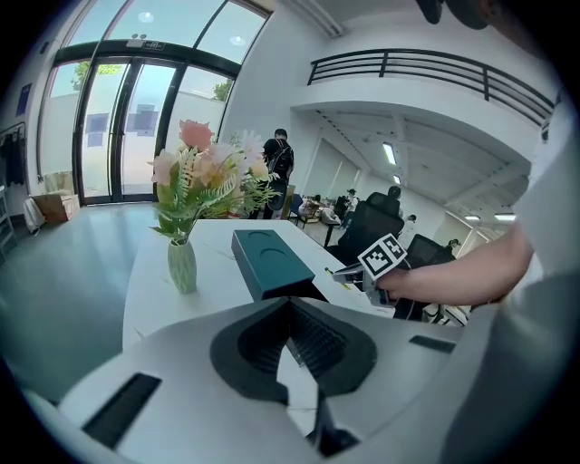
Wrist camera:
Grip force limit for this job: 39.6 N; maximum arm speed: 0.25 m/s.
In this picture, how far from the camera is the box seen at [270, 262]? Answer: 0.336 m
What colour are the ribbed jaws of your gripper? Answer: Your gripper's jaws are black.
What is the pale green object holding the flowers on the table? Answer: A vase
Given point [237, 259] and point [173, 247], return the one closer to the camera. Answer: point [173, 247]
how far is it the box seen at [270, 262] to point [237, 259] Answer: 0.114 m
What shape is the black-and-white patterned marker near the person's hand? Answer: Square
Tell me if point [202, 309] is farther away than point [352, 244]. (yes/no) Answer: no
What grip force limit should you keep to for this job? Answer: 39.6 N
